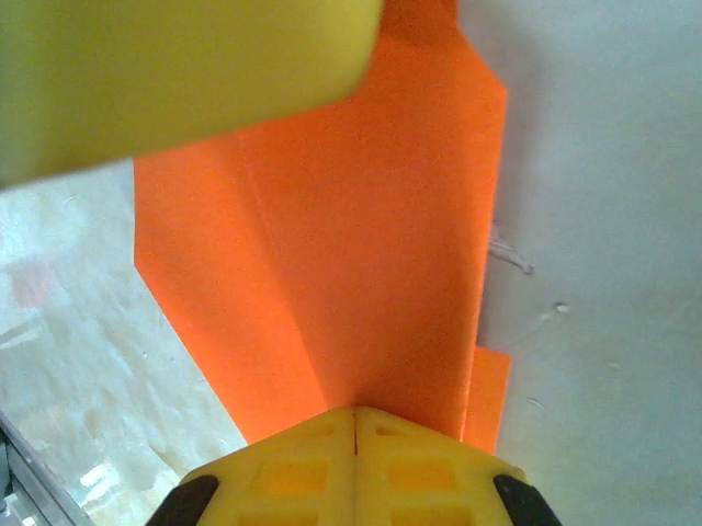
more distant of the point at (x=182, y=465) / the point at (x=292, y=242) ... point at (x=182, y=465)
farther item, the point at (x=421, y=141) vs the point at (x=115, y=294) ... point at (x=115, y=294)
point-to-point distance the point at (x=292, y=242)–the point at (x=182, y=465) (inches) ... 4.1
the point at (x=139, y=271) compared to the point at (x=483, y=310), nearer ... point at (x=483, y=310)
camera-to-point at (x=264, y=445) distance (inches) ... 2.9
line length the point at (x=115, y=294) to the point at (x=421, y=141) (inches) ... 5.0
